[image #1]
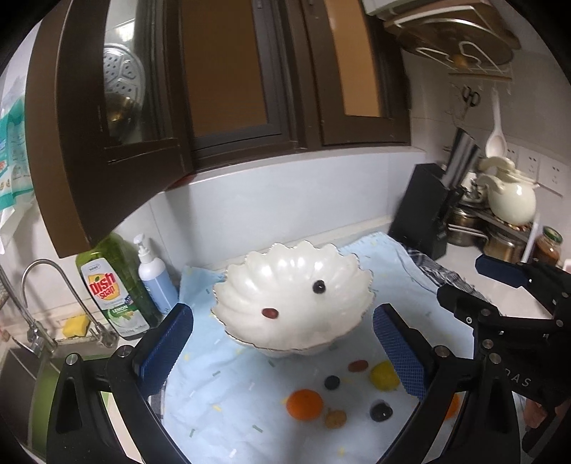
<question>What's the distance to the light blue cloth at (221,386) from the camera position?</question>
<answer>27.3 centimeters</answer>
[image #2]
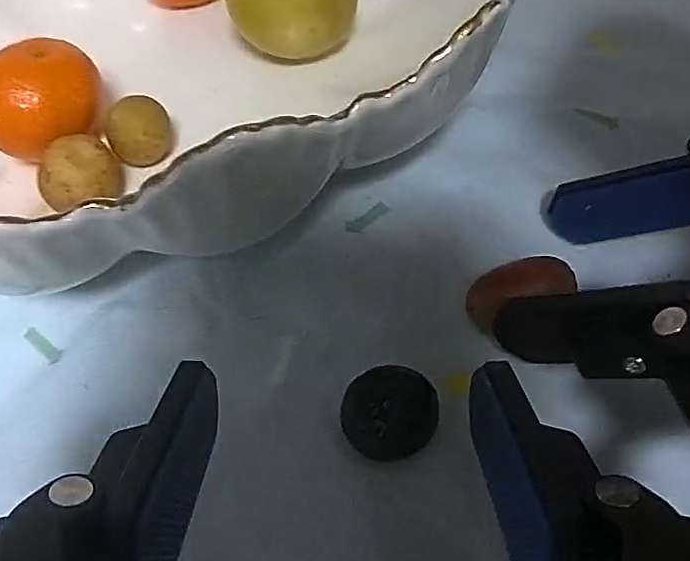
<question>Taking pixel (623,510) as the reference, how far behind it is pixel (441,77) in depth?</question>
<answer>5.4 centimeters</answer>
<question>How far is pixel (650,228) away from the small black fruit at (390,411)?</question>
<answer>8.4 centimeters</answer>
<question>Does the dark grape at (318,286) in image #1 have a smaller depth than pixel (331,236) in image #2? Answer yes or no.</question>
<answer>no</answer>
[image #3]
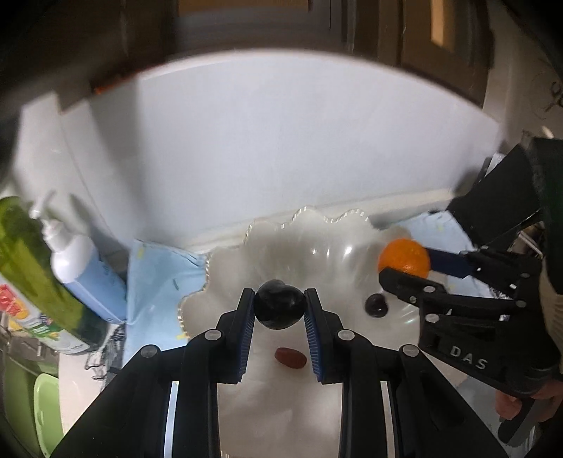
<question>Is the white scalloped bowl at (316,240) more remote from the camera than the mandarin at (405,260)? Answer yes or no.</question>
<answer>yes</answer>
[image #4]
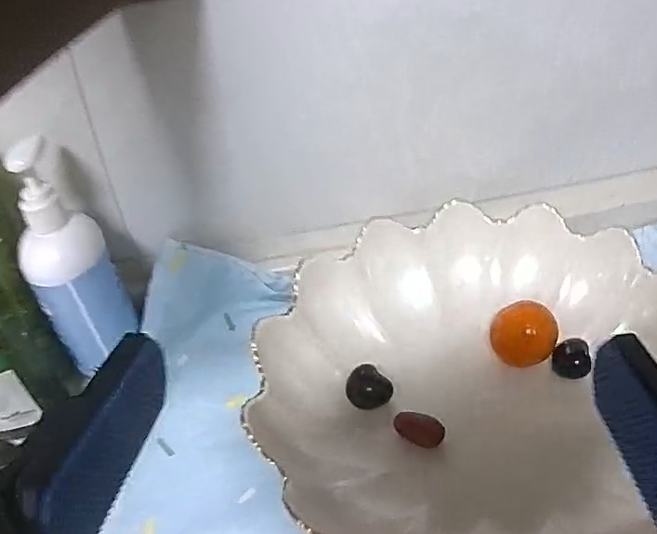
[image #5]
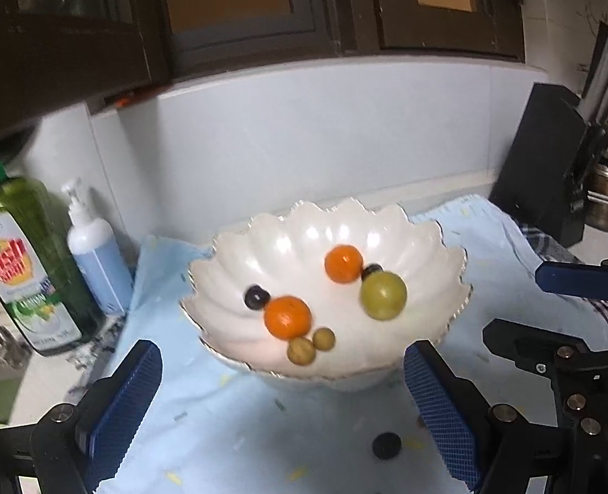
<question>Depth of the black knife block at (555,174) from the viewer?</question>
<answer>37.3 centimeters</answer>
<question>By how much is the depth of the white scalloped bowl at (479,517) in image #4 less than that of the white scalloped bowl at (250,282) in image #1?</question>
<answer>16.6 centimeters</answer>
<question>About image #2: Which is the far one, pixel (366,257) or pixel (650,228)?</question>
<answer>pixel (366,257)</answer>
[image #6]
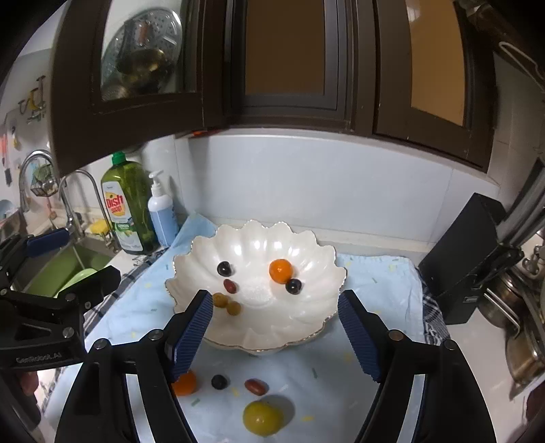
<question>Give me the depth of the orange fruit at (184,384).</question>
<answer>19.4 centimeters</answer>
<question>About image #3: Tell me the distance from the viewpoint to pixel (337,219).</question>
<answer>26.3 centimeters</answer>
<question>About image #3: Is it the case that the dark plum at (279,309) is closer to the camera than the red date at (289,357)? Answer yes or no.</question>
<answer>yes</answer>
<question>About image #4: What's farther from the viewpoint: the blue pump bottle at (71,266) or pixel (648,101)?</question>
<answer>pixel (648,101)</answer>
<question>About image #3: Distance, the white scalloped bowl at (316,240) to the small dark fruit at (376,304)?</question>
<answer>10.5 centimeters</answer>
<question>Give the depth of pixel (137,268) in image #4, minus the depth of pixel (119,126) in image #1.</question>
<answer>15.9 centimeters</answer>
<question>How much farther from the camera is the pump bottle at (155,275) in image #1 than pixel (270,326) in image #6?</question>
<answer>6.9 centimeters</answer>
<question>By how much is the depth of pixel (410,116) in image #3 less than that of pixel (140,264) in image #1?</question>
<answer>16.0 centimeters</answer>
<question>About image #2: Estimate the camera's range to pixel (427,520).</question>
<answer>13.0 centimeters</answer>
